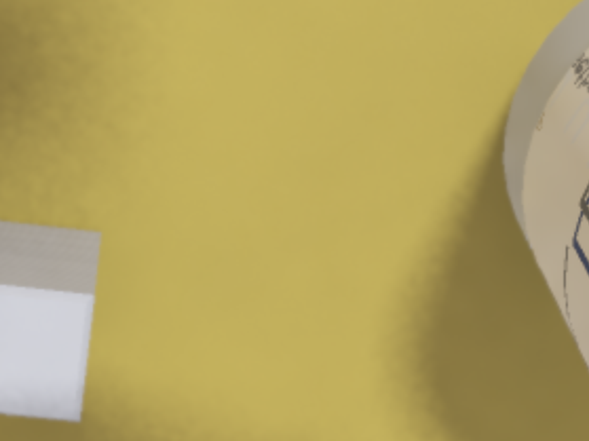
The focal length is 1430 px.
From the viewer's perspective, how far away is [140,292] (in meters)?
0.249

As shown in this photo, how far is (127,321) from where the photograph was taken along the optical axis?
9.91 inches

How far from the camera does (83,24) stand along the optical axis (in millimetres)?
227

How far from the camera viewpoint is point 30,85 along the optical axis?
23.1 centimetres

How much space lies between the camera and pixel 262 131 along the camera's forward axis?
0.779 feet

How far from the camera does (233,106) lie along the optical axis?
0.771ft

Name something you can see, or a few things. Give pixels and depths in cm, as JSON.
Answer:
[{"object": "block", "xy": [15, 319], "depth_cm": 22.2}]

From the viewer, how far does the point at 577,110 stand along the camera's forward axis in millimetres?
211

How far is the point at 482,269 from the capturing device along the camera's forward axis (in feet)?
0.827
